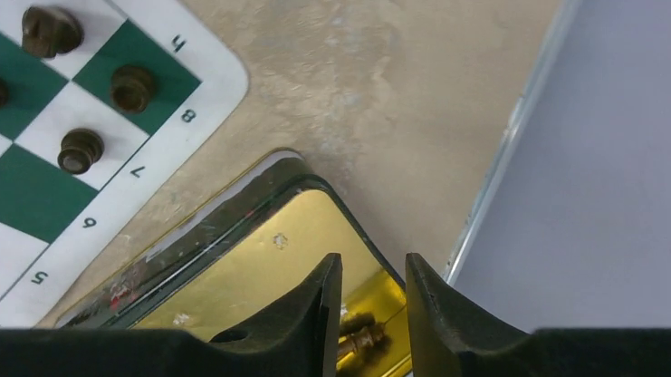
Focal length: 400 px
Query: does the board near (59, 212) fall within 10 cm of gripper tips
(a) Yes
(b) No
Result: b
